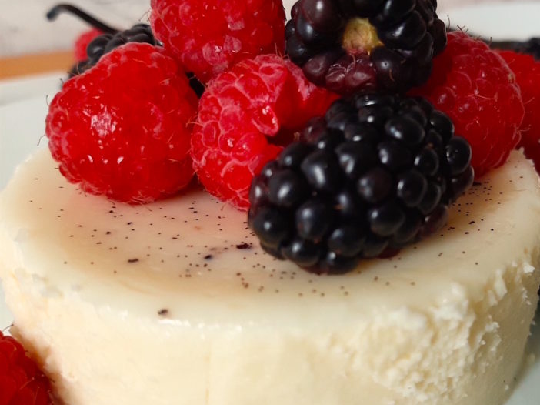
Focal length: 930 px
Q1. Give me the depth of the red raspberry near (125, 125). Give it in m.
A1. 0.118

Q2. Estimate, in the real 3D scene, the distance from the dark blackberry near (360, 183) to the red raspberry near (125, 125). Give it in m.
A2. 0.034

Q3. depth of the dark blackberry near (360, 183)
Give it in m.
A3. 0.104

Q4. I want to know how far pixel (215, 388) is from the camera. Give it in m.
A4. 0.113

